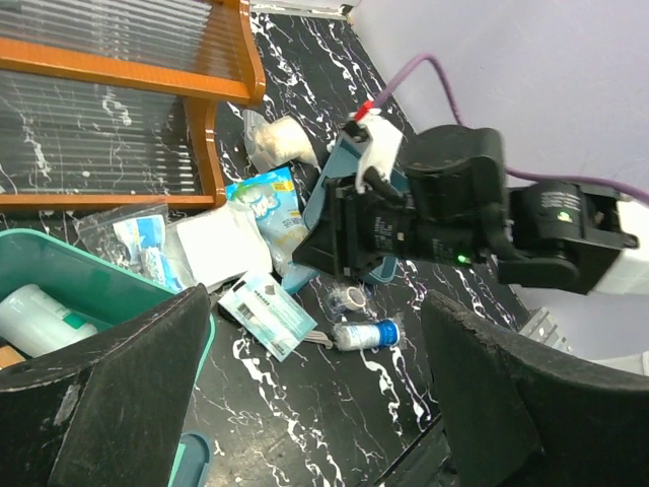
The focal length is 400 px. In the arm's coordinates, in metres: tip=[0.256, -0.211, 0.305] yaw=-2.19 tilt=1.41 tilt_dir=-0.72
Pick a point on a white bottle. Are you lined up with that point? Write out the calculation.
White bottle: at (35, 315)
Spot straight below the gripper: (149, 396)
Offset right in the picture ≈ -0.104 m
Offset up in the picture ≈ 0.045 m
Picture right, in the arm's axes = (cos(yaw), sin(yaw)) = (cos(-2.19), sin(-2.19)) = (-0.580, -0.814)
Picture up, in the arm's axes = (-sin(yaw), cos(yaw)) = (0.814, -0.580)
Move = offset right × picture right + offset up × picture up = -0.104 × (-0.580, -0.814) + 0.045 × (0.814, -0.580) = (0.097, 0.059) m
New position = tip + move = (0.256, -0.211) + (0.097, 0.059) = (0.353, -0.152) m
Length of the move = √(0.097² + 0.059²) = 0.114 m
Lined up (within 0.02 m)? 0.114 ≥ 0.02, so no
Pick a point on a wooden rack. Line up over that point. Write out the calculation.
Wooden rack: at (218, 87)
Spot straight below the gripper: (149, 396)
Offset right in the picture ≈ -0.023 m, after correcting for the viewing angle (in raw pixels, the point is right of the landing spot)
Offset up in the picture ≈ 0.237 m
Picture right, in the arm's axes = (cos(yaw), sin(yaw)) = (cos(-2.19), sin(-2.19)) = (-0.580, -0.814)
Picture up, in the arm's axes = (-sin(yaw), cos(yaw)) = (0.814, -0.580)
Move = offset right × picture right + offset up × picture up = -0.023 × (-0.580, -0.814) + 0.237 × (0.814, -0.580) = (0.206, -0.119) m
New position = tip + move = (0.256, -0.211) + (0.206, -0.119) = (0.462, -0.330) m
Length of the move = √(0.206² + (-0.119)²) = 0.238 m
Lined up before the move (within 0.02 m)? 0.238 ≥ 0.02, so no
